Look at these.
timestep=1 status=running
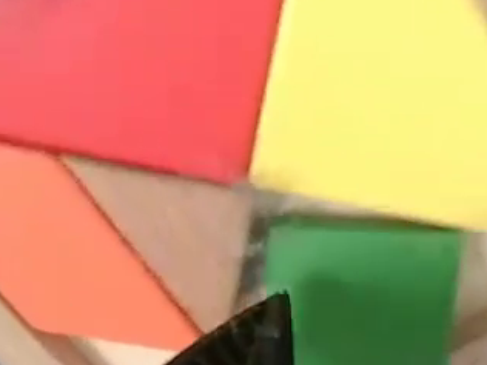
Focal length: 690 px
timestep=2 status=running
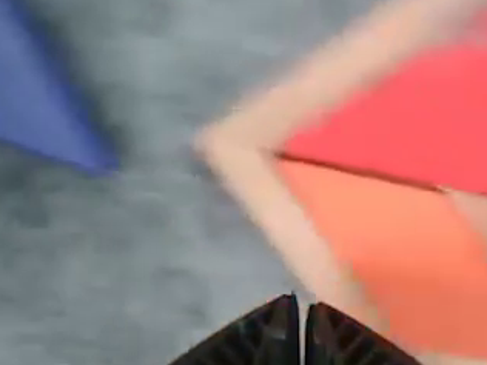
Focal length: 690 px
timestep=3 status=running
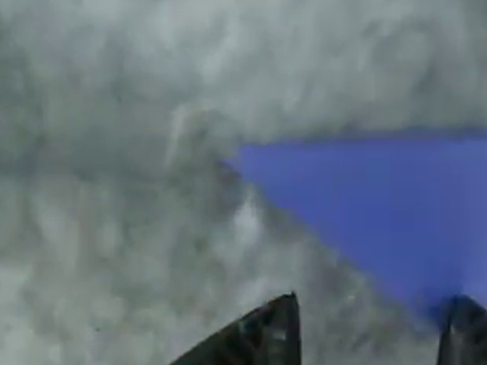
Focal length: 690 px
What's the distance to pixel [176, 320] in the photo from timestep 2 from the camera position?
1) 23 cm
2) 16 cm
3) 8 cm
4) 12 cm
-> 2)
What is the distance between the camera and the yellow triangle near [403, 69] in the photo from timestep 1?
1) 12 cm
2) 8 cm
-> 1)
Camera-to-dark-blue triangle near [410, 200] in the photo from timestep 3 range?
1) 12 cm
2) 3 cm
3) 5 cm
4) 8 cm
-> 1)
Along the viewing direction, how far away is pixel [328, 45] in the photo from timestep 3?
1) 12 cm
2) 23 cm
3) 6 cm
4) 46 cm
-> 1)
